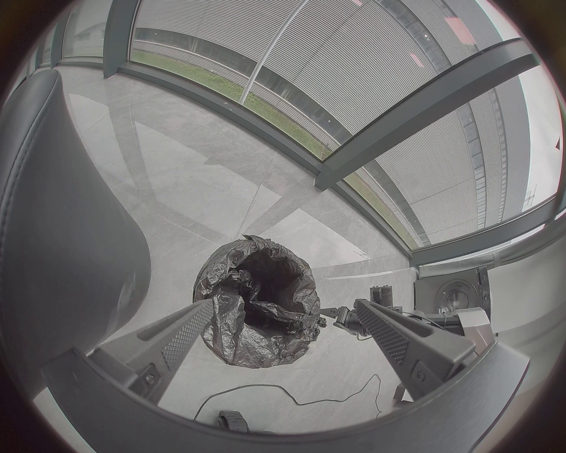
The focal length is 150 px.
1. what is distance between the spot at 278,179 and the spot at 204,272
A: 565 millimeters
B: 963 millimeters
A
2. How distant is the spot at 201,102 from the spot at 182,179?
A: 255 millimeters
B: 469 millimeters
B
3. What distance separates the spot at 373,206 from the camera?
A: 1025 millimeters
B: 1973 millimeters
A
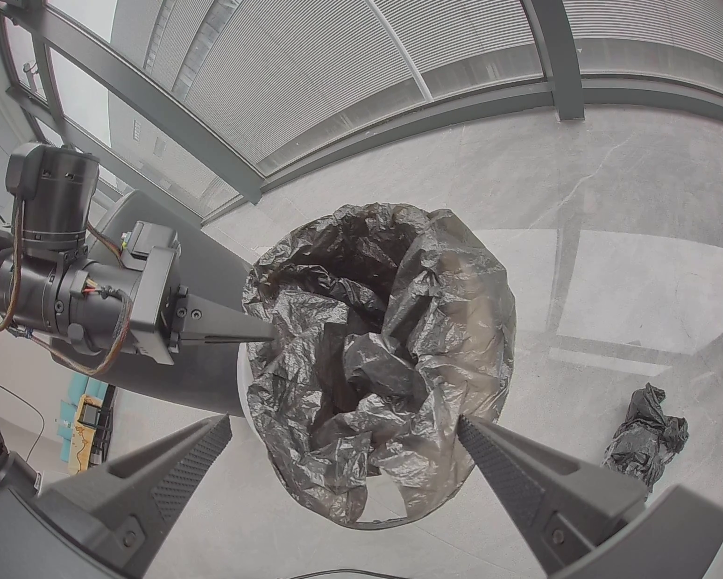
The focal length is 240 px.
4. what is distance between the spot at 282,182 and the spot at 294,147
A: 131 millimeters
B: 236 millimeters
B
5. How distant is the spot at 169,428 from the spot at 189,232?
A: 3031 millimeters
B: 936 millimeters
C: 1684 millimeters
B
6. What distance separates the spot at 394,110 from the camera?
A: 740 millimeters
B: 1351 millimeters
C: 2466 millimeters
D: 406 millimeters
A
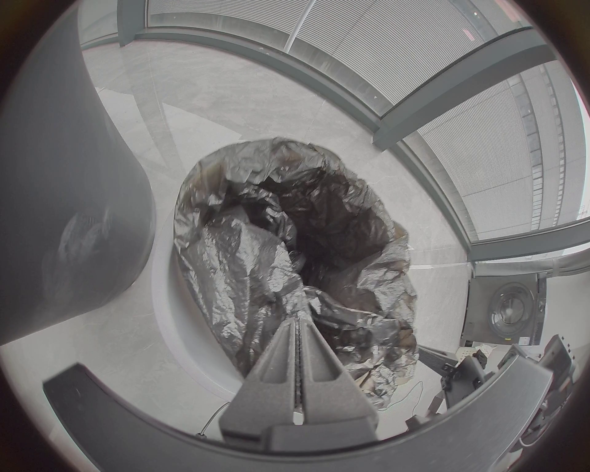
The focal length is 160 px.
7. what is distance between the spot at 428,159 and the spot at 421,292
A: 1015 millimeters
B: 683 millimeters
B
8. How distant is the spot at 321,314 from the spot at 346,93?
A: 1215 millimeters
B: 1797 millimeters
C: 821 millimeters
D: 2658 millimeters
C
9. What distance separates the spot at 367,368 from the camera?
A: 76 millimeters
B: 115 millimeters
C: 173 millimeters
B
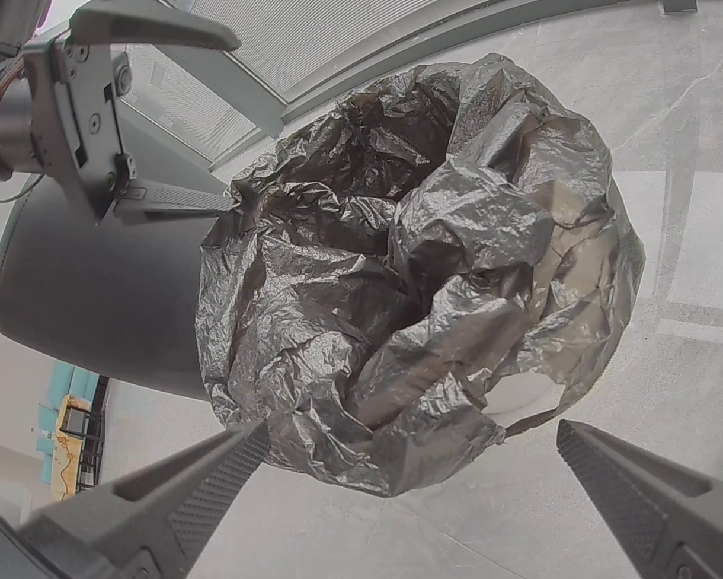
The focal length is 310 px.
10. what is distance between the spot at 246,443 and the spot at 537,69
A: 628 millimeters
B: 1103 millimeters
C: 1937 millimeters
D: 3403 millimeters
A
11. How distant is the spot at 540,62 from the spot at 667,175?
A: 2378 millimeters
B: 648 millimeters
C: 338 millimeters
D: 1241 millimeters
C
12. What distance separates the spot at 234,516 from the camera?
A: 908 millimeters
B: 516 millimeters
B
